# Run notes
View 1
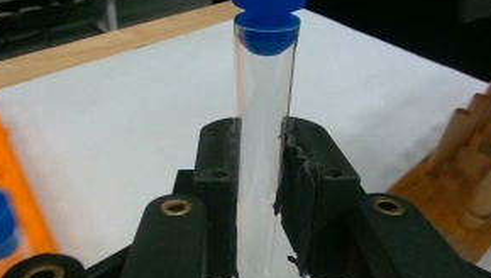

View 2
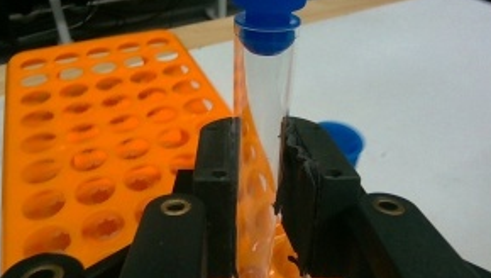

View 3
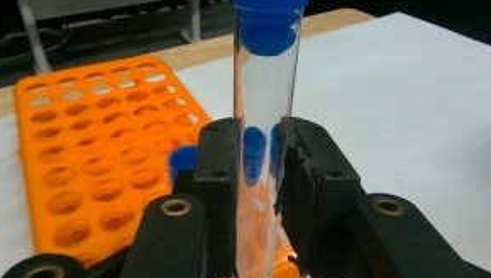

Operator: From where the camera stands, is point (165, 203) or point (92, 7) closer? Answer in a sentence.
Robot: Of point (165, 203) and point (92, 7), the shallower in depth is point (165, 203).
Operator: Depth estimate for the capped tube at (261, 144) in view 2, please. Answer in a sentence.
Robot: Relative to the camera, the capped tube at (261, 144) in view 2 sits at a depth of 3.1 inches.
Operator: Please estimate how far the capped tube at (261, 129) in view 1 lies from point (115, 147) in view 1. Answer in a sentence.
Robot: The actual distance between the capped tube at (261, 129) in view 1 and point (115, 147) in view 1 is close to 9.6 inches.
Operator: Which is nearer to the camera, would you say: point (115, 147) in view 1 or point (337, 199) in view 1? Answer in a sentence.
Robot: In the depth comparison of point (115, 147) in view 1 and point (337, 199) in view 1, the closer one is point (337, 199) in view 1.
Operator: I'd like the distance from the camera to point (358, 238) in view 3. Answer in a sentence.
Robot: The depth of point (358, 238) in view 3 is 2.8 inches.
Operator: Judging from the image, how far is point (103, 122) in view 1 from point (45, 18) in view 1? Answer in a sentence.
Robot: Measured point to point, point (103, 122) in view 1 and point (45, 18) in view 1 are 74.6 inches apart.
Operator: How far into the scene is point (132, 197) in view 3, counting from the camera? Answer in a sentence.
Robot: From where the picture was taken, point (132, 197) in view 3 is about 7.9 inches away.
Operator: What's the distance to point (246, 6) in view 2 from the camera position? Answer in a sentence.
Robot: Measured from the camera, point (246, 6) in view 2 is 2.5 inches away.
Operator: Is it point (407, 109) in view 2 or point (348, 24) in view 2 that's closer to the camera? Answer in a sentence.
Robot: Out of point (407, 109) in view 2 and point (348, 24) in view 2, closest to the camera is point (407, 109) in view 2.
